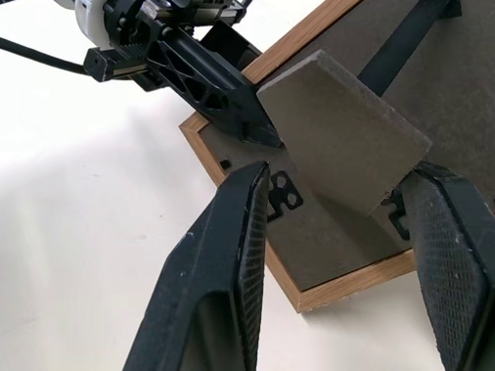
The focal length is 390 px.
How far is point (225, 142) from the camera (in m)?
0.185
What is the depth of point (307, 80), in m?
0.095
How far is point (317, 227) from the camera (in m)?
0.177
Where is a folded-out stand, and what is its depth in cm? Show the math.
Location: (344, 137)
Edge pixels: (271, 80), (396, 185)
Apparent size = √((396 − 271)² + (185 − 80)²) = 163 px
Real size ≈ 4.4 cm
Distance = focal length × real size / apparent size = 390 × 4.4 / 163 = 10.5 cm
